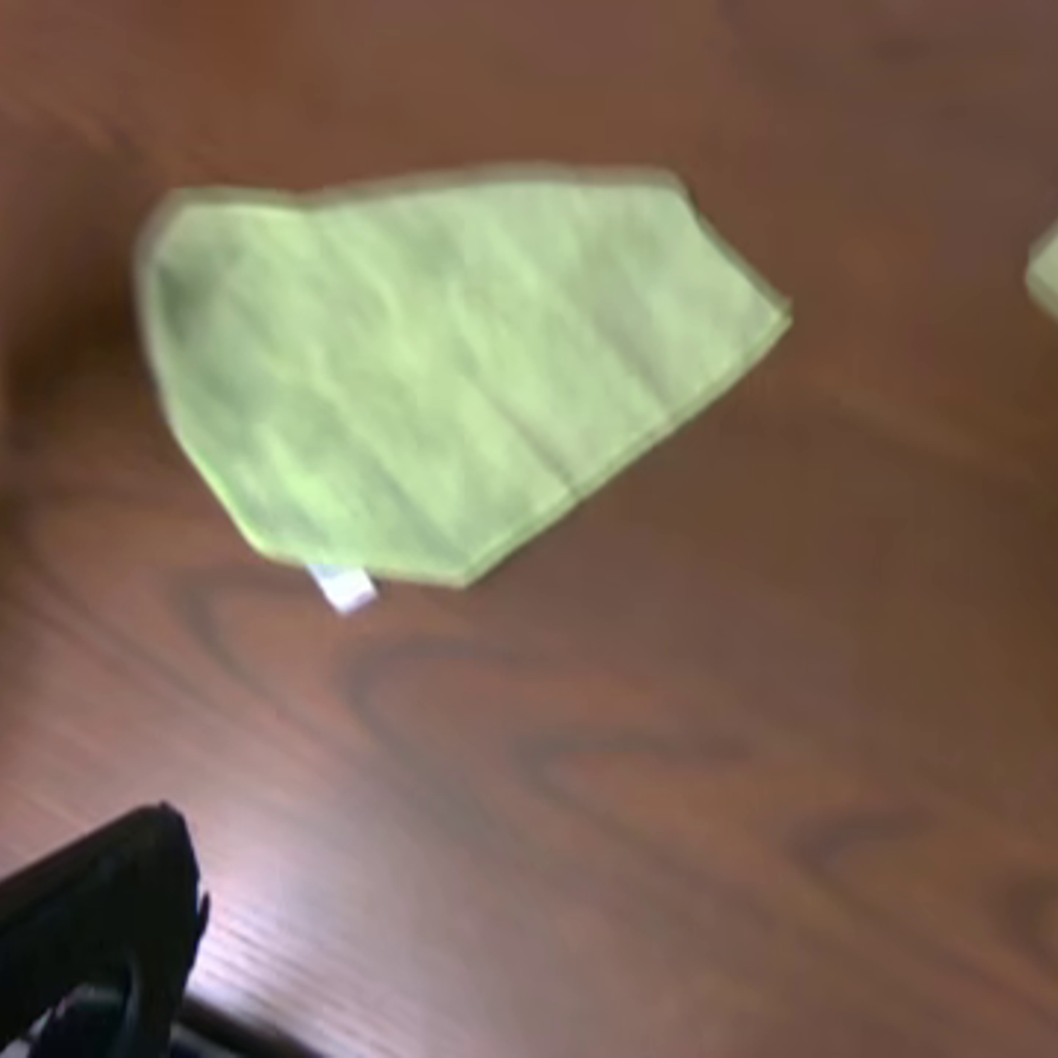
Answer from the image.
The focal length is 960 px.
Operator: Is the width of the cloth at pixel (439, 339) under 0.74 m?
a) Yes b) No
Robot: a
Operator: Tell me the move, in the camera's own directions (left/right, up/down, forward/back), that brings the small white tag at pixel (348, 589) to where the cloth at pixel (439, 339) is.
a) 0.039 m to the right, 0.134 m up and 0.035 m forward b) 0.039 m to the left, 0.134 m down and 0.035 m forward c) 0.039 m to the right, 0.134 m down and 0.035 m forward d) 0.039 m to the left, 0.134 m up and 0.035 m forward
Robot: a
